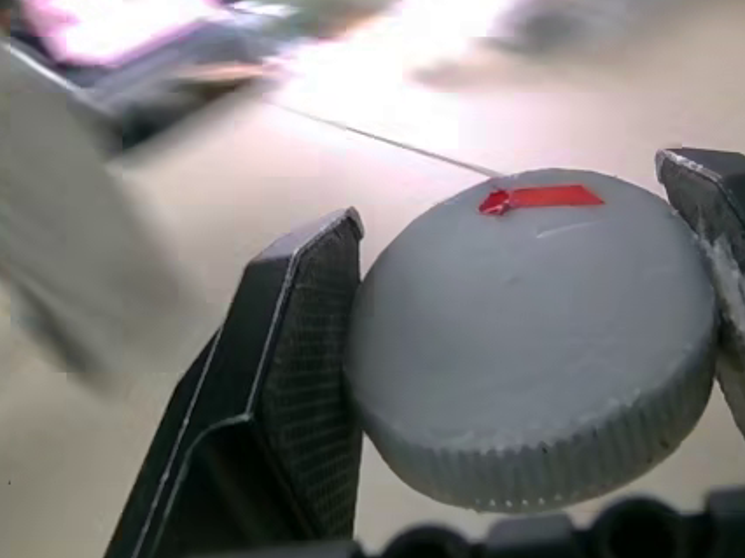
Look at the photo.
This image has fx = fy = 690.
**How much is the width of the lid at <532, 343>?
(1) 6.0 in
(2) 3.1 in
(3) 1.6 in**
(3) 1.6 in

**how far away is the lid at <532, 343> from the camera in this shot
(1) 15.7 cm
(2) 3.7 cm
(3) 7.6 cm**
(3) 7.6 cm

